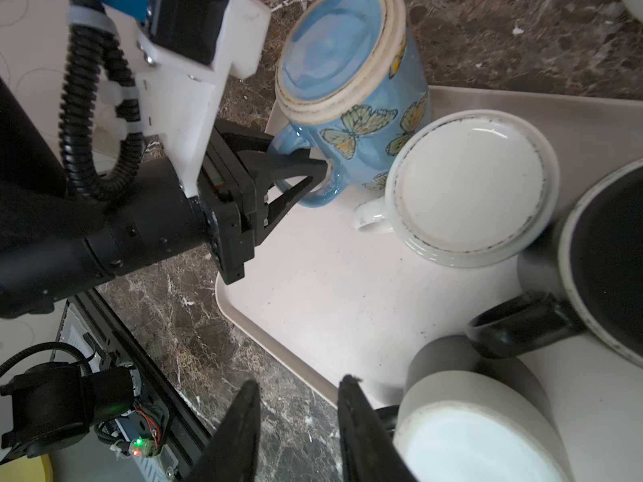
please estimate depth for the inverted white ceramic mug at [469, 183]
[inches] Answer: 5.9 in
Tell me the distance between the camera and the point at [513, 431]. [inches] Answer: 4.5 in
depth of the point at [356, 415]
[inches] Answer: 3.0 in
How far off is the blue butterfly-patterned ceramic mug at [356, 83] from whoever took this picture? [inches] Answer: 5.7 in
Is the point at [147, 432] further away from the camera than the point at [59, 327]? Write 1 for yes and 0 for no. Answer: 0
